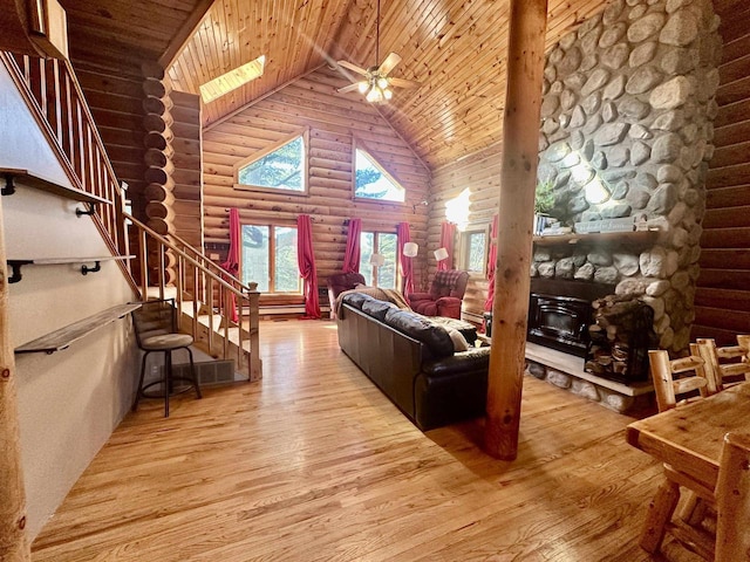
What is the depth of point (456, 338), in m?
2.654
